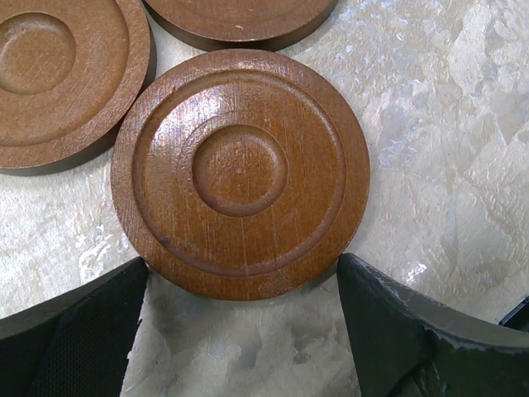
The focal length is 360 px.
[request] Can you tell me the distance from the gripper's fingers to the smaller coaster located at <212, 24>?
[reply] ~0.109 meters
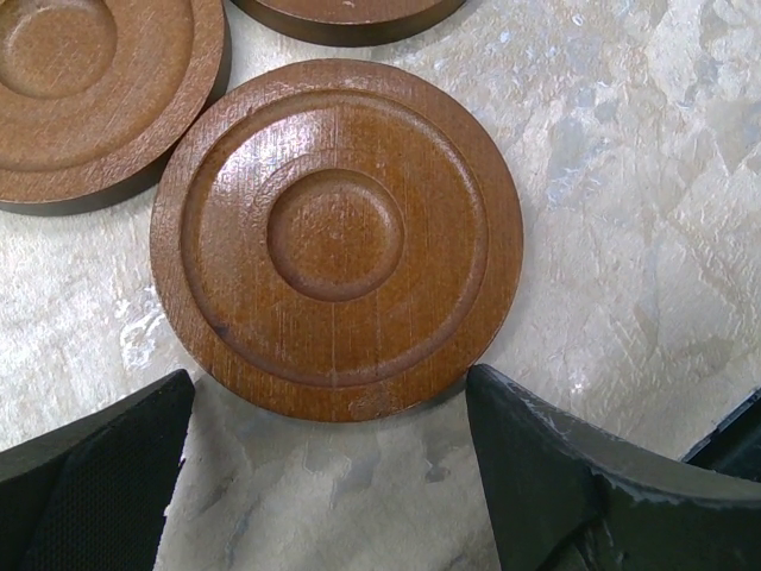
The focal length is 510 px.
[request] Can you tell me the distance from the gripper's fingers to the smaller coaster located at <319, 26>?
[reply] ~0.111 meters
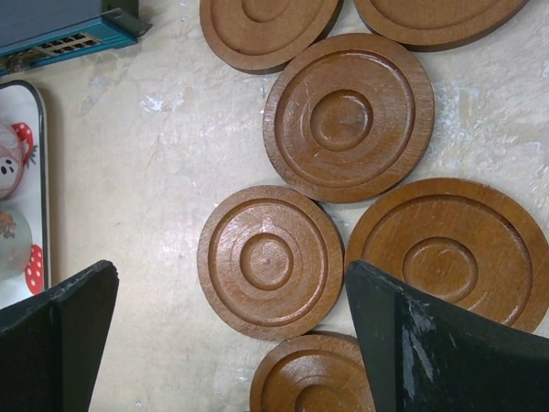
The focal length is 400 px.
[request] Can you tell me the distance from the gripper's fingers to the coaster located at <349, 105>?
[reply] ~0.163 meters
